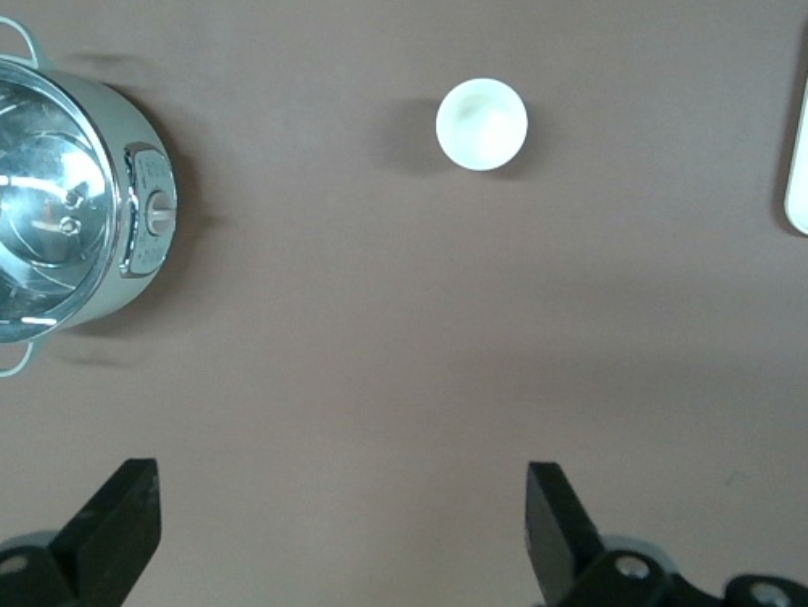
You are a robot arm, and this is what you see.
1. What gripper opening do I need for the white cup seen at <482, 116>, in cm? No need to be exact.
Approx. 8 centimeters
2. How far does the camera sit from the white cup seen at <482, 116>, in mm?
Approx. 561 millimeters
